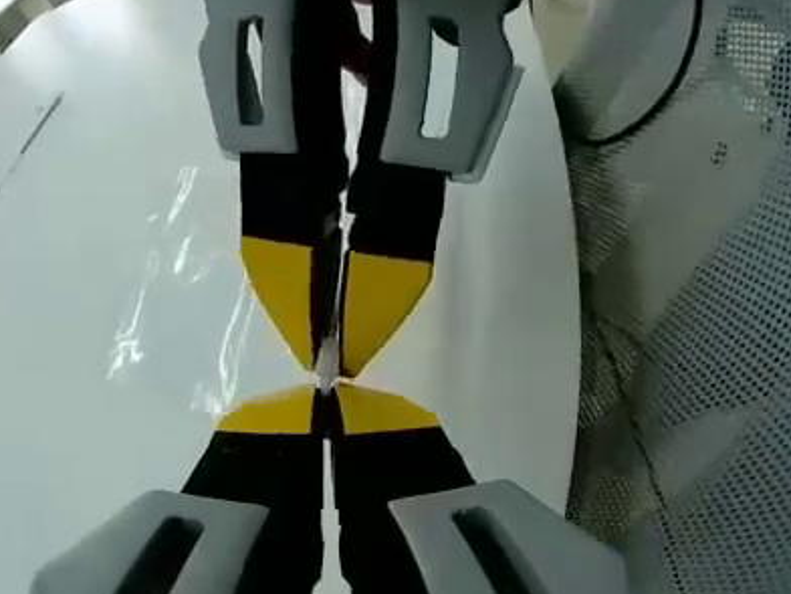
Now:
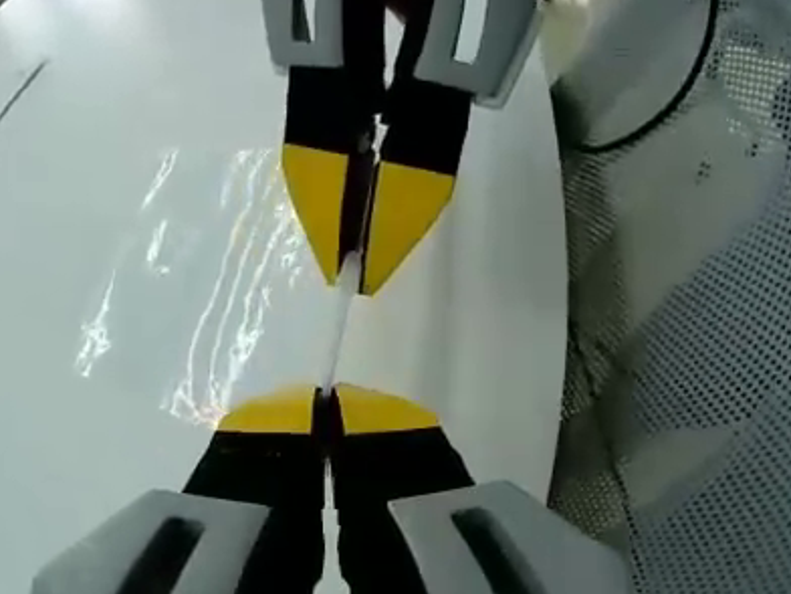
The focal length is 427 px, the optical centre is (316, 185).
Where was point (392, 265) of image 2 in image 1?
moved
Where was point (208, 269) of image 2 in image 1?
[232, 284]
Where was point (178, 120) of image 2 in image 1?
[195, 143]
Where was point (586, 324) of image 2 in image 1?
[605, 311]
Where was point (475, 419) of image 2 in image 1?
[493, 410]
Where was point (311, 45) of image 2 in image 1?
moved
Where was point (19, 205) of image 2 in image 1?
[44, 233]
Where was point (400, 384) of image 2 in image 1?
[420, 382]
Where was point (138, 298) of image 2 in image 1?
[165, 315]
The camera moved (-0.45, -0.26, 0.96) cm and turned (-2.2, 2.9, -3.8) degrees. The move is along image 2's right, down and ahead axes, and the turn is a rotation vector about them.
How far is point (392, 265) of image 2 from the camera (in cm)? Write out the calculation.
Match in image 1: it moved, so can't triangulate
Depth by eye: about 12.3 cm
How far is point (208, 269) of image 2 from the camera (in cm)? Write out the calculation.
Match in image 1: (232, 284)
Lens distortion: small
Corrected for the turn = (232, 284) rotated by (2.2, -2.9, 3.8) degrees = (204, 261)
Disparity in y = 261 - 269 = -8 px, too small to triangulate
Depth by eye: about 23.0 cm
